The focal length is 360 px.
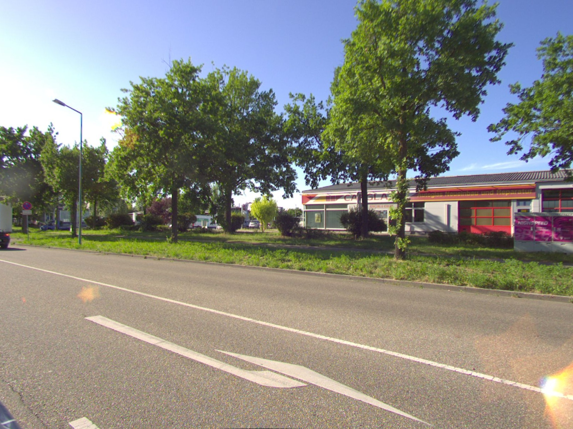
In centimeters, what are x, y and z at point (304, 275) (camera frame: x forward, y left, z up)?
(1146, -56, -190)

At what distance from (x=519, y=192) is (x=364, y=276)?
2207 centimetres

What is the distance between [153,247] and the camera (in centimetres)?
1864

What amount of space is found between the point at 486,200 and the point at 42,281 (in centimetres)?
2919

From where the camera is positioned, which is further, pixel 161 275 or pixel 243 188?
pixel 243 188

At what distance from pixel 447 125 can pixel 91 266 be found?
520 inches

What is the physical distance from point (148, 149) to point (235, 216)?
14.0 meters

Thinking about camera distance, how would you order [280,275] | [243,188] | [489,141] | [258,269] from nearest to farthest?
[280,275], [258,269], [489,141], [243,188]

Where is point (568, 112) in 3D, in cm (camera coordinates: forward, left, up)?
(1451, -1082, 382)

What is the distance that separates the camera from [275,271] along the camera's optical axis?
12.1 metres

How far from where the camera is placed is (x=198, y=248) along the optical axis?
59.6ft

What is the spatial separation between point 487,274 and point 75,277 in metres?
11.3

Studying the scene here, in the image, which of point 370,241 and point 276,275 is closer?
point 276,275

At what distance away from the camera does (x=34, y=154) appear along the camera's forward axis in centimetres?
3240

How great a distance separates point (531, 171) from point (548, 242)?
2110 cm

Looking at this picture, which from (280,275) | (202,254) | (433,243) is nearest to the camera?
(280,275)

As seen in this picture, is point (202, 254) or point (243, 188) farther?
point (243, 188)

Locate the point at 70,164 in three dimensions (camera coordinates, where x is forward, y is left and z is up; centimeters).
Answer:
(2567, 1615, 363)

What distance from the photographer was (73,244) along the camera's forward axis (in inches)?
903

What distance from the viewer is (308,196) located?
122 ft

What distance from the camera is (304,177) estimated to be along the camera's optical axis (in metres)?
23.9

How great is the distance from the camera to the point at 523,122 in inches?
637

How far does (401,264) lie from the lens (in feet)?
36.1
